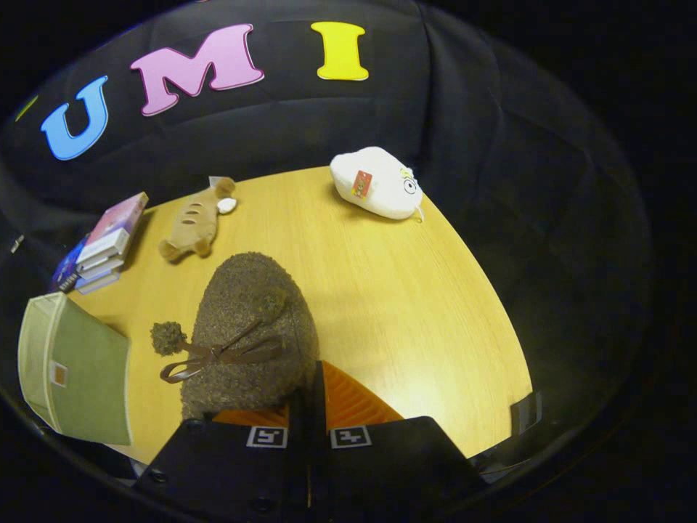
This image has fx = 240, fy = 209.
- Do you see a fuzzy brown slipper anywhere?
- Yes.
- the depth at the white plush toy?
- ~39.2 centimeters.
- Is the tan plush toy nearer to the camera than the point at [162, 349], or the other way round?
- The point at [162, 349].
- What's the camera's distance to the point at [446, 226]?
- ~45.2 centimeters.
